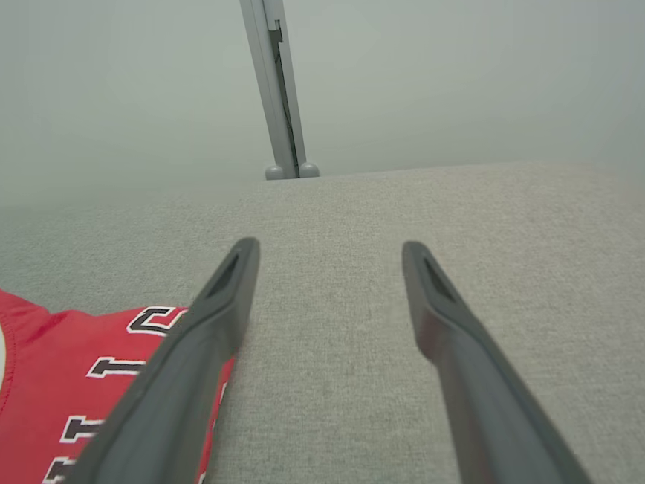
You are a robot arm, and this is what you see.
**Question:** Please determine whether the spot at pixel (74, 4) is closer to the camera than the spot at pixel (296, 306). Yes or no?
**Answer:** No.

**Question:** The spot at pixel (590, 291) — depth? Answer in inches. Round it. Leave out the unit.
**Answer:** 10

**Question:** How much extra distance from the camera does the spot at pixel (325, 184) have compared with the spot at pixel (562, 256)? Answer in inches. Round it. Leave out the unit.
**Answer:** 6

